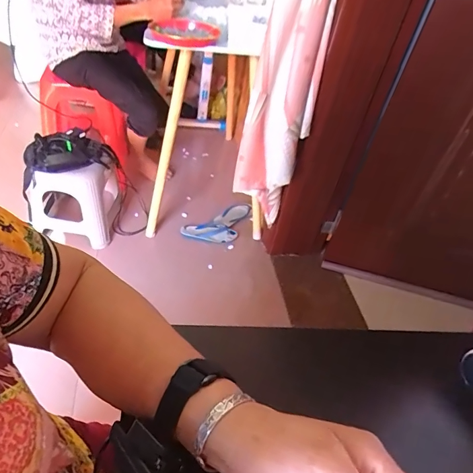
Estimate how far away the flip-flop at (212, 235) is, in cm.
168.0
